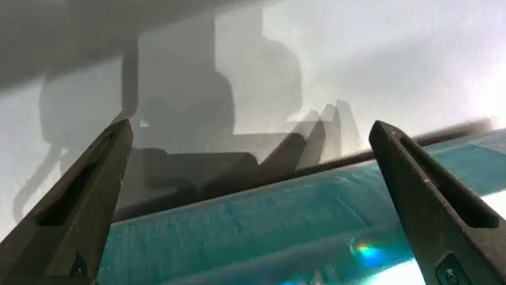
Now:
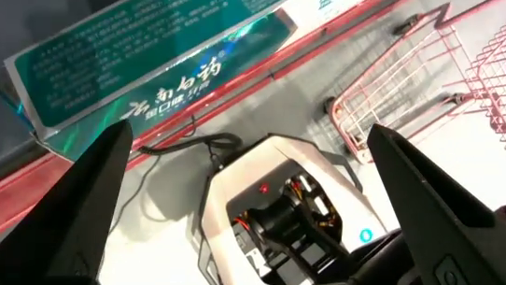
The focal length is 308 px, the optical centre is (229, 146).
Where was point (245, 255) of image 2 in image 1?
out of view
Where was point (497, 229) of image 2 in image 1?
on the gripper
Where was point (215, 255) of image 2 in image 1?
out of view
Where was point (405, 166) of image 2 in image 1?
on the gripper
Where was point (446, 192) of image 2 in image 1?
on the gripper
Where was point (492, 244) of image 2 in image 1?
on the gripper
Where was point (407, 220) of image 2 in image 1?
on the gripper
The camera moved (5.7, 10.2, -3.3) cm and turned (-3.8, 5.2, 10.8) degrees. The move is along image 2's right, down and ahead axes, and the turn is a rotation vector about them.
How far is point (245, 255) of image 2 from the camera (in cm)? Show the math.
Same point in image 1: out of view, so can't triangulate
Depth ~ 97.1 cm
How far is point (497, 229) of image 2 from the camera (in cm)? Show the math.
Same point in image 1: it moves with the camera, so can't triangulate
Depth ~ 8.1 cm
